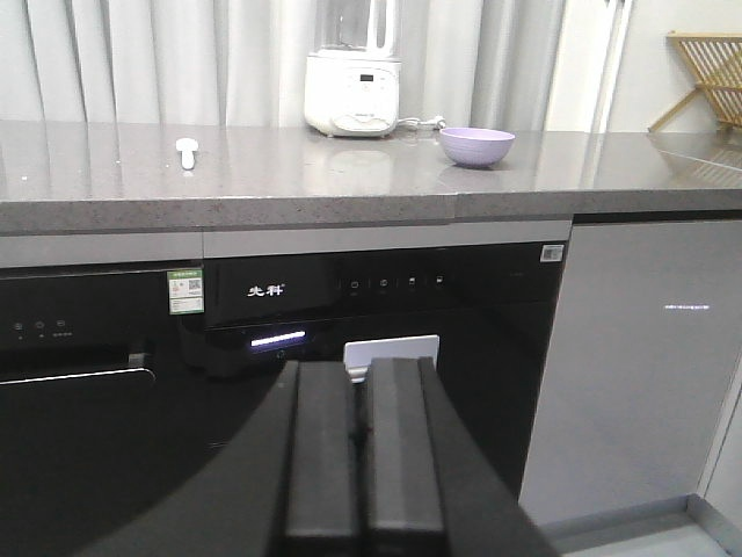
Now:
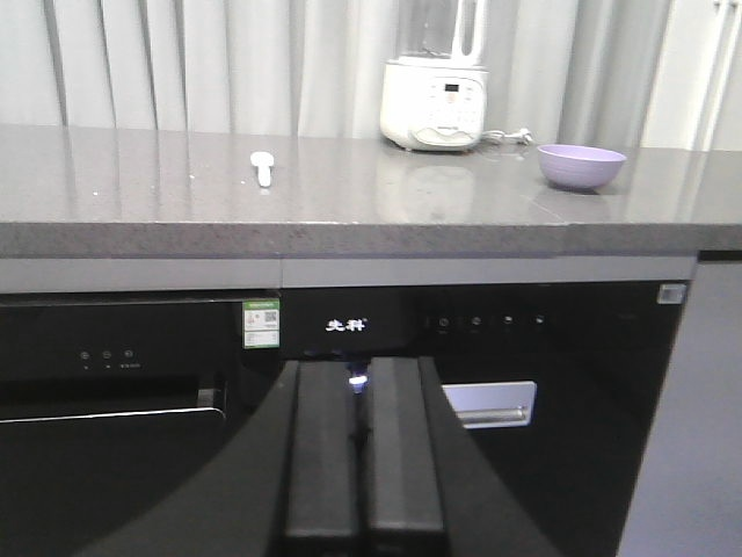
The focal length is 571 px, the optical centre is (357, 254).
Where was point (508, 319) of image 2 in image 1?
[412, 280]
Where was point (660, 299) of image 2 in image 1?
[542, 258]
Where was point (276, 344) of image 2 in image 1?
[201, 309]
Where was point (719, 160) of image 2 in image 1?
[610, 141]
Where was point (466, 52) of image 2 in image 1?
[380, 45]
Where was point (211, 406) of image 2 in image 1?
[141, 367]
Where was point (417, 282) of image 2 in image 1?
[329, 249]
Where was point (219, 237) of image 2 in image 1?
[142, 212]
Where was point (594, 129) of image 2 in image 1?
[503, 115]
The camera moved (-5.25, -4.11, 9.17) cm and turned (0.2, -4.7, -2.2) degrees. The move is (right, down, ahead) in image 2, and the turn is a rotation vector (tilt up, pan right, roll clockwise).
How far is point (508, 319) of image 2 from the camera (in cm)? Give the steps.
Same point in image 1: (412, 280)
Lens distortion: small
With the camera's turn undone = (412, 280) rotated by (-0.2, 4.7, 2.2) degrees = (459, 285)
Shift in x = 459 − 508 = -49 px
Pixels from centre = 459 − 357 = 102 px
Depth = (focal length × move right − pixels from centre × move ahead) / shift = (571 × (-5.25) − 102 × 9.17) / (-49) = (-2997.75 − 935.34) / (-49) = -3933.09 / (-49) = 80.3 cm
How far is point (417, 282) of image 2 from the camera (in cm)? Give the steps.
Same point in image 1: (329, 249)
Lens distortion: small
With the camera's turn undone = (329, 249) rotated by (-0.2, 4.7, 2.2) degrees = (376, 251)
Shift in x = 376 − 417 = -41 px
Pixels from centre = 376 − 357 = 19 px
Depth = (focal length × move right − pixels from centre × move ahead) / shift = (571 × (-5.25) − 19 × 9.17) / (-41) = (-2997.75 − 174.23) / (-41) = -3171.98 / (-41) = 77.4 cm
